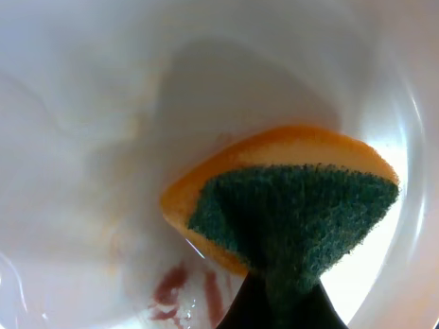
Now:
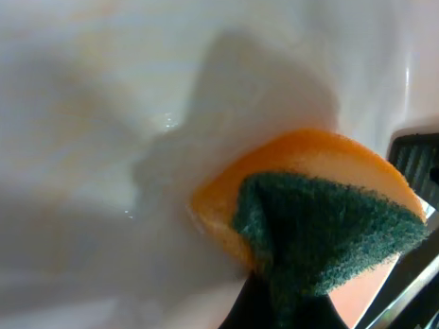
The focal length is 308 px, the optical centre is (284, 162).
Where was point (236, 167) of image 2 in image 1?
moved
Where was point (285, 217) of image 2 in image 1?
moved
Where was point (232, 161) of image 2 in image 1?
moved
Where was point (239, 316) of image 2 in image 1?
on the gripper
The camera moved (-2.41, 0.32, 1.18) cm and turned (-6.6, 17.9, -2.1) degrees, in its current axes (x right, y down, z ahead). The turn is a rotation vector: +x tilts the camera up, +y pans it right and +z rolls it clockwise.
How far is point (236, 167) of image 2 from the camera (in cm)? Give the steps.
Match in image 1: it moved, so can't triangulate
Depth by eye ~ 7.0 cm
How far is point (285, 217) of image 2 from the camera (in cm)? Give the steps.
Match in image 1: it moved, so can't triangulate
Depth by eye ~ 7.1 cm
